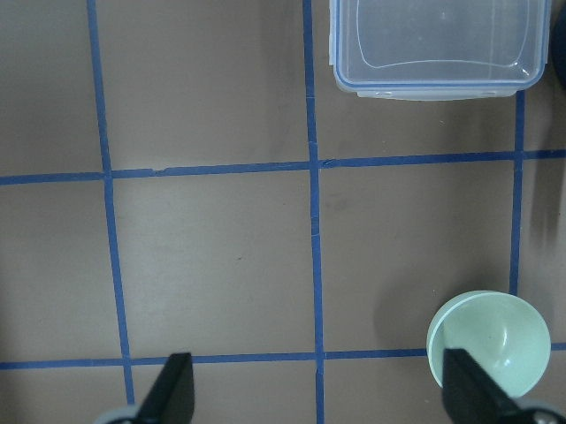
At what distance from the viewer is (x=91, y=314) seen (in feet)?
1.685

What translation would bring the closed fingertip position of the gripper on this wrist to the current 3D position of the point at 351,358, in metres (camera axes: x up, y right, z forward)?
(-0.124, 0.072, 0.355)

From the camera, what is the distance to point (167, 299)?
20.00 inches

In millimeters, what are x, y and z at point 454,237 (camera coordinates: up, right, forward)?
(-28, 202, 489)

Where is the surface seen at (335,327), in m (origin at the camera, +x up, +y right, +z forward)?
(-0.141, 0.064, 0.509)

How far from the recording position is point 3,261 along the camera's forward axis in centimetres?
50.7

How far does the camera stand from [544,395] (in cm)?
51.7

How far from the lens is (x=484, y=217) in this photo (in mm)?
485

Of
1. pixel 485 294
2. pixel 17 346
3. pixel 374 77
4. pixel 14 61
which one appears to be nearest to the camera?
pixel 374 77

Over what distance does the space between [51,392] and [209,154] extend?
374 millimetres

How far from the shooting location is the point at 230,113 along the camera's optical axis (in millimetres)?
473

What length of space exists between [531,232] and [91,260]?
53.2 centimetres

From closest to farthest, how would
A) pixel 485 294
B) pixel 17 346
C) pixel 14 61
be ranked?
pixel 485 294 → pixel 14 61 → pixel 17 346

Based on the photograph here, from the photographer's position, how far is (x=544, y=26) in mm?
381

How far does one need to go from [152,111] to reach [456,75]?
1.073 ft

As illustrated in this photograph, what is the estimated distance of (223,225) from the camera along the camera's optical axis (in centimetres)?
49.3

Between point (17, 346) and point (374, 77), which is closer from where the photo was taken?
point (374, 77)

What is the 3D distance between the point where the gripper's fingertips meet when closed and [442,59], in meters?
0.331

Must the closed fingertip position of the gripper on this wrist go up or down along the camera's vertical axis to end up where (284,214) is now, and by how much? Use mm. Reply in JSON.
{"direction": "up", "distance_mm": 57}

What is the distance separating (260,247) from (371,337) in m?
0.179

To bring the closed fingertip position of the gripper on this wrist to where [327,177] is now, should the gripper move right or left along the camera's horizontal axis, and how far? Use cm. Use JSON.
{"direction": "right", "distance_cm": 3.9}

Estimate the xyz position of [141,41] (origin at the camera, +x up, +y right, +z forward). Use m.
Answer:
(0.194, -0.162, 0.464)

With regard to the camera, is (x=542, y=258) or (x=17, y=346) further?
(x=17, y=346)

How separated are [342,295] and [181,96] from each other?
0.303 meters

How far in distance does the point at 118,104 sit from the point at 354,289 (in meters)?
0.354

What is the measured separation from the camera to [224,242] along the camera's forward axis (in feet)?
1.626

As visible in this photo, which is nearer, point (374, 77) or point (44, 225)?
point (374, 77)
